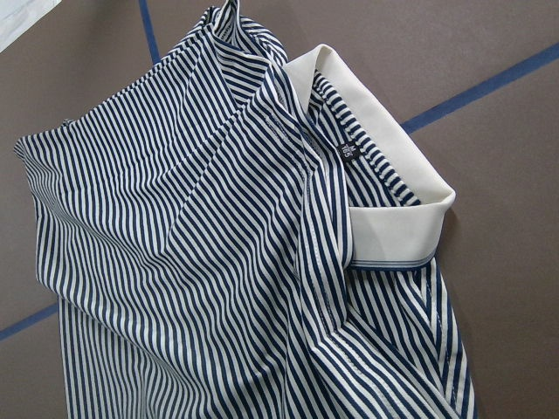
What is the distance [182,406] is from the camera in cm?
28.8

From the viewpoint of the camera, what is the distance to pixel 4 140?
0.502m

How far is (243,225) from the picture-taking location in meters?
0.312

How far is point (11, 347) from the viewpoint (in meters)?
0.394

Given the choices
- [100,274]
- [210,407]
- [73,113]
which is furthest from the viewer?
[73,113]

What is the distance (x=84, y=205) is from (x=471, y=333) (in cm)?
33.9

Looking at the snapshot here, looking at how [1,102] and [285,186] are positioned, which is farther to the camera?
[1,102]

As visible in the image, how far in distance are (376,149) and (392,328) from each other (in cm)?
11.9

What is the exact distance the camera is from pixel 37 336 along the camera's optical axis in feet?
1.257

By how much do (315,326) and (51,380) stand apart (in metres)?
0.263

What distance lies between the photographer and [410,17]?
1.008ft

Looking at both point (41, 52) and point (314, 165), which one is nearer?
point (314, 165)

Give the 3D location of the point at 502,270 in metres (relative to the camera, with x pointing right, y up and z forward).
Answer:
(0.130, -0.036, 0.236)

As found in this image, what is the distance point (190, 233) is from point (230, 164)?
0.064 meters

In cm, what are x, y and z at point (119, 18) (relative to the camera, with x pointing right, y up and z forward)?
(-18.7, 22.0, 46.7)

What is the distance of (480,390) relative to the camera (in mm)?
226

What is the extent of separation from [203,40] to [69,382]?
1.070 ft

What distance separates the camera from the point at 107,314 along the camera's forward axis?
32.5 cm

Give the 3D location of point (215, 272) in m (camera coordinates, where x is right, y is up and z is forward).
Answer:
(-0.051, -0.051, 0.316)

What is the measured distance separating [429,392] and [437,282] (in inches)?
2.48

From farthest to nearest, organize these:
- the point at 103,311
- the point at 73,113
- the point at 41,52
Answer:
the point at 41,52, the point at 73,113, the point at 103,311

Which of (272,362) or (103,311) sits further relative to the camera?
(103,311)

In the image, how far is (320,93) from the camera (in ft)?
1.013
